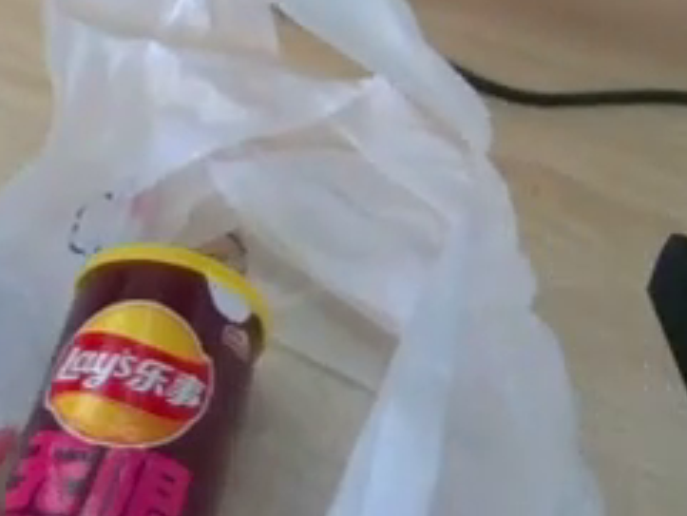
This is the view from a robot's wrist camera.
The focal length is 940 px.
Prompt: Now find how far the bag located at <463, 454> is from the can located at <104, 511>.
Response: approx. 9.4 cm

Prompt: distance camera the can located at <104, 511>
Response: approx. 24.0 cm

Prompt: Does the bag located at <463, 454> appear closer to the camera than the spot at pixel <320, 146> in this picture?
Response: yep

Prompt: Could you work out the distance between the spot at pixel <215, 138> and the spot at pixel <654, 64>?
Response: approx. 19.6 cm

Prompt: Of the spot at pixel <654, 64> and the spot at pixel <215, 138>, which lies nearer to the camera?
Response: the spot at pixel <215, 138>

Prompt: distance camera the spot at pixel <64, 283>
Response: approx. 33.3 cm

Prompt: What's the 3D distance the spot at pixel <320, 146> to the spot at pixel <178, 218>?
Response: approx. 6.1 cm

